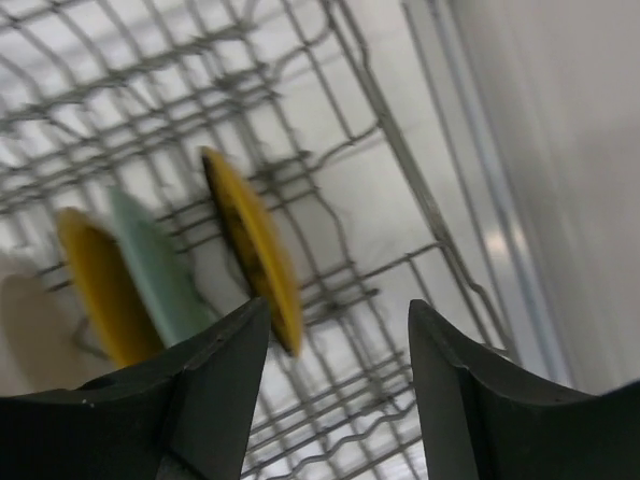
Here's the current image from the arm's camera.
Are your fingers closer to the dish rack located at 115,89 or the yellow plate located at 123,324?
yellow plate
Find the left/right offset of the teal plate located at 144,257 relative to the tips of the gripper. Use centimeters. Number only. Use signs: + is right.
-10.7
If we only count the gripper's forward direction, how far is the teal plate located at 144,257 from the fingertips, in centimeters? Number only.
6.2
